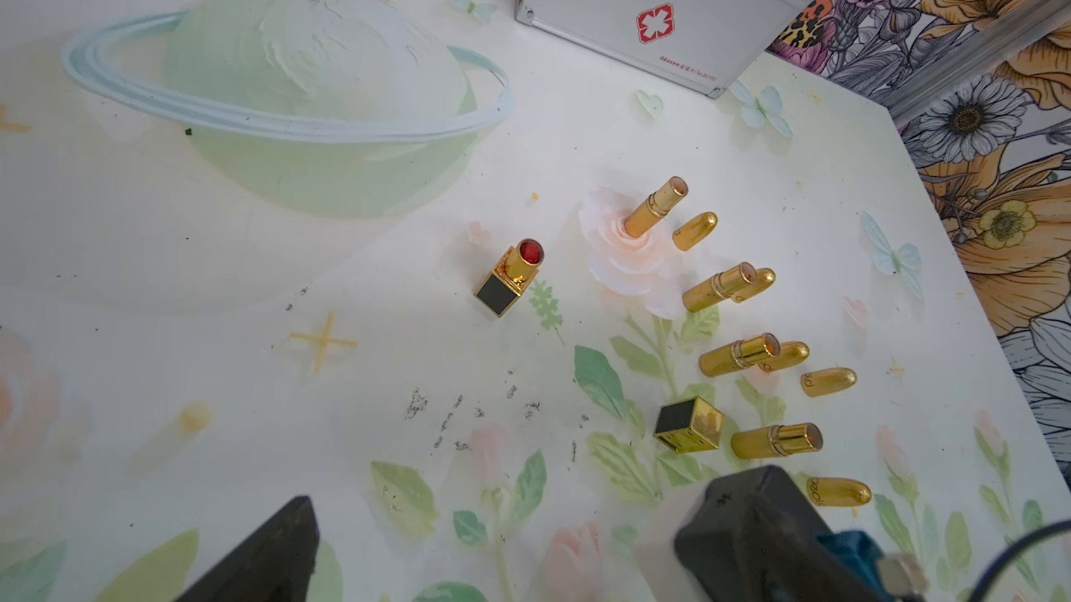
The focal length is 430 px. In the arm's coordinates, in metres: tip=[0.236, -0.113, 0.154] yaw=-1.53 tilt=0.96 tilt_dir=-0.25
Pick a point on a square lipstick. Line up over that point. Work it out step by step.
Square lipstick: pixel (511, 275)
Spot straight below the gripper: (420, 502)
Offset right in the image ≈ 0.035 m
Offset up in the image ≈ 0.114 m
Image right, in the arm's axes = (cos(yaw), sin(yaw)) = (cos(-1.53), sin(-1.53)) = (0.041, -0.999)
Image up, in the arm's axes = (-sin(yaw), cos(yaw)) = (0.999, 0.041)
Move = offset right · image right + offset up · image up = 0.035 · (0.041, -0.999) + 0.114 · (0.999, 0.041) = (0.115, -0.030) m
New position = tip + move = (0.236, -0.113) + (0.115, -0.030) = (0.351, -0.143) m
Distance to move = √(0.115² + (-0.030)²) = 0.119 m
Lined up before the move (within 0.02 m)? 0.119 ≥ 0.02, so no
